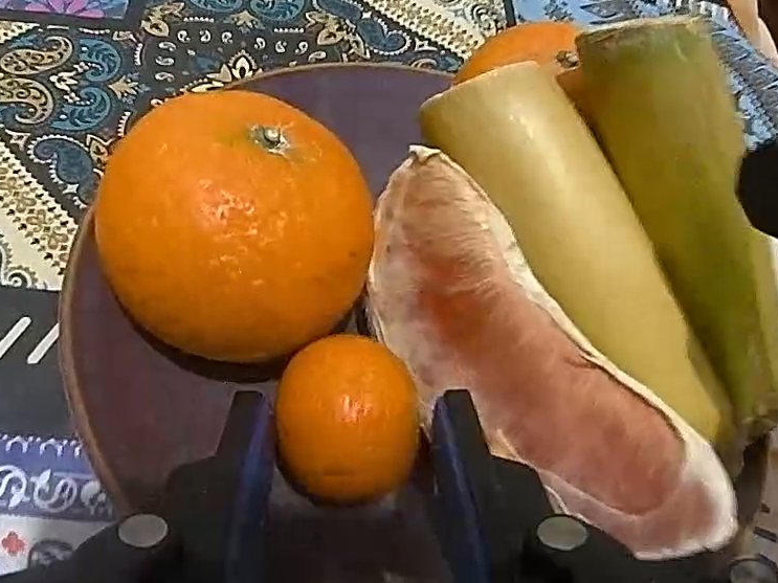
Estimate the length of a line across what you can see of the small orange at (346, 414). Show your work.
Real size ≈ 3.2 cm
Edges: (338, 335), (355, 501)
Apparent size = √((355 - 338)² + (501 - 335)²) = 167 px
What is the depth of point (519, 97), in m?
0.14
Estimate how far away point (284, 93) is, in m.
0.19
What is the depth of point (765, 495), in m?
0.16
